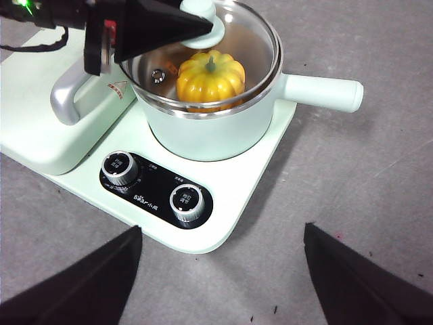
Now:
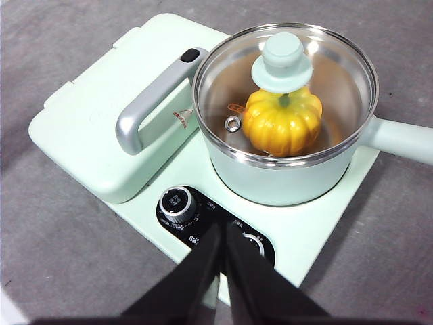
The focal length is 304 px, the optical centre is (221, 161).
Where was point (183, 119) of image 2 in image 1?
[118, 90]
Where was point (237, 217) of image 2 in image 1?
[178, 173]
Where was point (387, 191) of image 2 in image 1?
[306, 144]
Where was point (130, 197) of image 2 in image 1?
[71, 167]
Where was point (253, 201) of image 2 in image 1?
[192, 159]
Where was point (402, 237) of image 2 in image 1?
[319, 179]
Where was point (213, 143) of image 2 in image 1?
[150, 103]
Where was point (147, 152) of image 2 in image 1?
[85, 122]
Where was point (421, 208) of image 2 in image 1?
[333, 155]
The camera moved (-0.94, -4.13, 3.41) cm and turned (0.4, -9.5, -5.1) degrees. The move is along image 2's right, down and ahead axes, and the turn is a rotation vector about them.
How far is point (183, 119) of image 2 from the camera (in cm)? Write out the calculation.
In image 1: (118, 90)
Lens distortion: small
Without the rotation = (118, 90) rotated by (-0.4, 9.5, 5.1) degrees = (178, 89)
Disparity in y = 89 − 119 = -30 px
Pixels from centre = 89 − 161 = -72 px
Depth = (focal length × move down − pixels from centre × move ahead) ÷ disparity = (304 × (-4.13) − (-72) × 3.41) ÷ (-30) = (-1255.52 − (-245.52)) ÷ (-30) = -1010 ÷ (-30) = 33.7 cm
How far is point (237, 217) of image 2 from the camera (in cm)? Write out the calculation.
In image 1: (178, 173)
Lens distortion: small
Without the rotation = (178, 173) rotated by (-0.4, 9.5, 5.1) degrees = (228, 173)
Disparity in y = 173 − 217 = -44 px
Pixels from centre = 173 − 161 = 12 px
Depth = (focal length × move down − pixels from centre × move ahead) ÷ disparity = (304 × (-4.13) − 12 × 3.41) ÷ (-44) = (-1255.52 − 40.92) ÷ (-44) = -1296.44 ÷ (-44) = 29.5 cm
